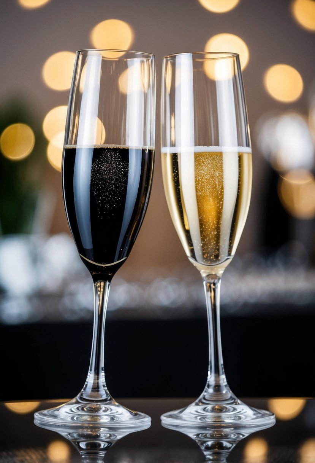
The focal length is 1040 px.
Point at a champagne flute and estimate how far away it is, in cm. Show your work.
Location: (106, 197)
Edges: (90, 424), (115, 52)
Span in pixels = sqrt((115 - 90)^2 + (424 - 52)^2) = 373 px
Physical span: about 22.3 cm
Distance from the camera = focal length * physical span / span in pixels = 1040 * 22.3 / 373 = 62.2 cm
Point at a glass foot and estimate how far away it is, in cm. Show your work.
Location: (90, 415)
Edges: (34, 414), (149, 417)
Span in pixels = sqrt((149 - 34)^2 + (417 - 414)^2) = 115 px
Physical span: about 6.7 cm
Distance from the camera = focal length * physical span / span in pixels = 1040 * 6.7 / 115 = 60.6 cm
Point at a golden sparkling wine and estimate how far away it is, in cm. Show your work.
Location: (208, 200)
Edges: (204, 146), (214, 271)
Span in pixels = sqrt((214 - 204)^2 + (271 - 146)^2) = 125 px
Physical span: about 7.9 cm
Distance from the camera = focal length * physical span / span in pixels = 1040 * 7.9 / 125 = 65.7 cm
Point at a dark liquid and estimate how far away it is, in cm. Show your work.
Location: (105, 202)
Edges: (101, 279), (109, 147)
Span in pixels = sqrt((109 - 101)^2 + (279 - 147)^2) = 132 px
Physical span: about 8.0 cm
Distance from the camera = focal length * physical span / span in pixels = 1040 * 8.0 / 132 = 63.0 cm
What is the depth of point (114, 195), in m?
0.622
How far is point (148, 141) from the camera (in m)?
0.633
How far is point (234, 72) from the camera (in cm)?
65.8
